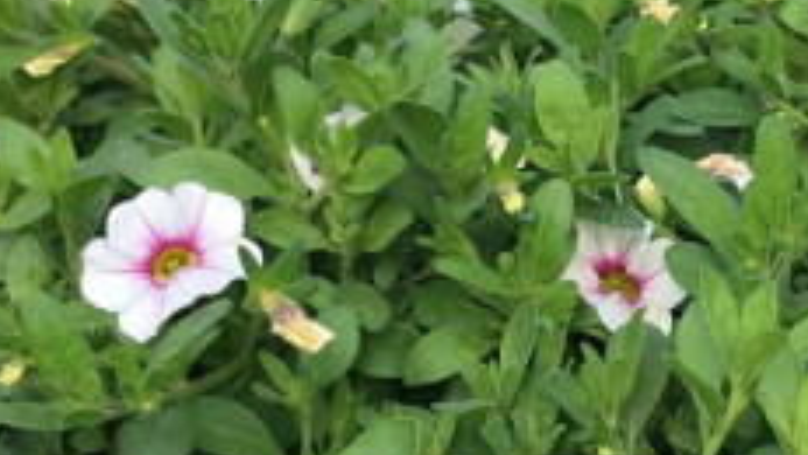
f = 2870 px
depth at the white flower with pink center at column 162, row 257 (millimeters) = 474
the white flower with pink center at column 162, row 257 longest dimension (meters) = 0.029
